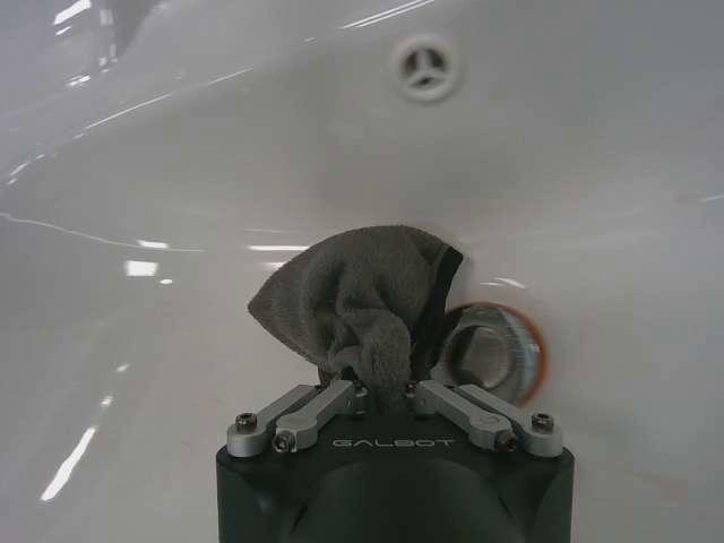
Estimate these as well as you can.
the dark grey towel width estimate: 7.8 centimetres.
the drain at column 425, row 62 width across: 2.9 centimetres.
